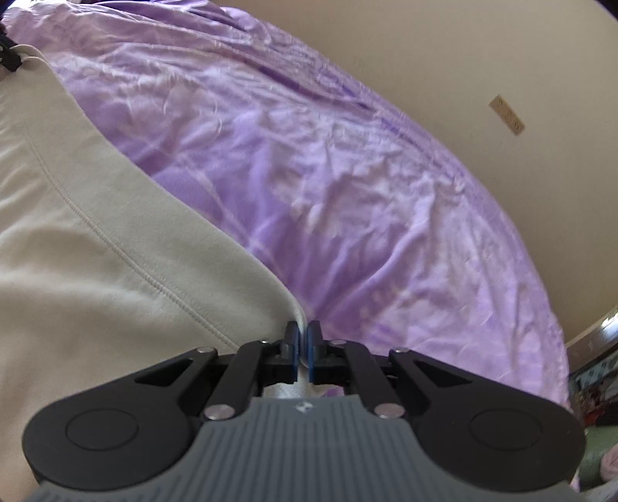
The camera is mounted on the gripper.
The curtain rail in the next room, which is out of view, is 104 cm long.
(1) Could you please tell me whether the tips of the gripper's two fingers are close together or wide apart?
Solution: The tips of the two fingers are close together.
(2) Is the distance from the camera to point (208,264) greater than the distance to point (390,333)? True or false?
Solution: False
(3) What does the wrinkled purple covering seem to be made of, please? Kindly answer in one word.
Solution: Fabric
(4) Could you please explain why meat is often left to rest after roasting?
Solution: Resting lets the juices settle in the meat, so less is lost when it is carved.
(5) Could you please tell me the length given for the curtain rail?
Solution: 104 cm
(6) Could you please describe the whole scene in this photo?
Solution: A dark gripper at the bottom of the view is at the edge of a cream item with a stitched seam, which lies over a wrinkled, mottled purple covering. Behind it is a plain beige wall with a small rectangular plate on it. Some partly visible clutter is at the right edge.
